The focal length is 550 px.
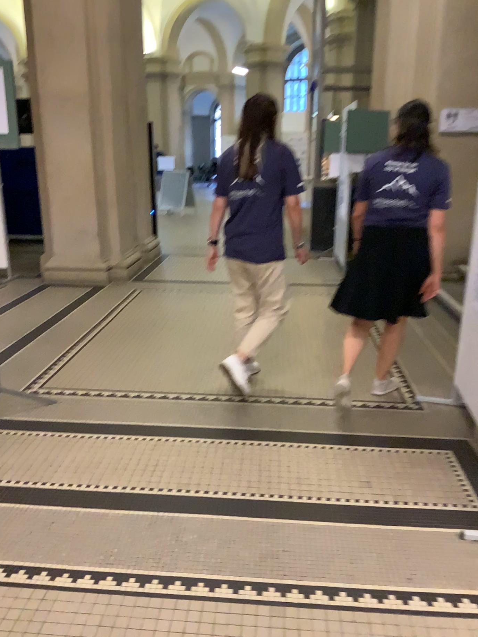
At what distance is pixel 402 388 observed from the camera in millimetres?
3322

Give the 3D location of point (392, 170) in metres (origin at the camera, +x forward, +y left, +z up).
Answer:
(2.81, -0.78, 0.76)

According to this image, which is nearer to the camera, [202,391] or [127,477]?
[127,477]

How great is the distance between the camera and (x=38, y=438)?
2.78 metres

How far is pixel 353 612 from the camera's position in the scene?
5.72 ft

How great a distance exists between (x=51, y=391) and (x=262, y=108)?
204 centimetres

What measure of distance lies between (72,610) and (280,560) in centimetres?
71

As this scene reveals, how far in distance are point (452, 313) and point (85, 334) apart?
9.83 ft

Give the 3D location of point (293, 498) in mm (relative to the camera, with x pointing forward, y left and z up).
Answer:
(2304, -227, -745)

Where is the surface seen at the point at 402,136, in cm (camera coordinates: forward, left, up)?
(277, -83, 92)

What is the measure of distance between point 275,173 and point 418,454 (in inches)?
63.2

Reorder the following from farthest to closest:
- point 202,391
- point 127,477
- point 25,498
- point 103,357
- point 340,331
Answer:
point 340,331, point 103,357, point 202,391, point 127,477, point 25,498

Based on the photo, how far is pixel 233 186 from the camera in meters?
3.10

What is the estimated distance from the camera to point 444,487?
238 cm

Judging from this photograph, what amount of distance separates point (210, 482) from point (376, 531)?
0.72 metres

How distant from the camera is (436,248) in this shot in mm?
2882

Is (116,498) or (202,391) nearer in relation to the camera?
(116,498)

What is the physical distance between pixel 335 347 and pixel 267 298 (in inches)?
37.5

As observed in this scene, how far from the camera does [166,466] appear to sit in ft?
8.33

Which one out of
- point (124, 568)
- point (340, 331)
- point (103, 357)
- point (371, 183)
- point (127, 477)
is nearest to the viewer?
point (124, 568)

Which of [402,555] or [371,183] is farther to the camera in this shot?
[371,183]

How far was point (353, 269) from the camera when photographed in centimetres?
301

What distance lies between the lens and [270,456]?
2640 mm
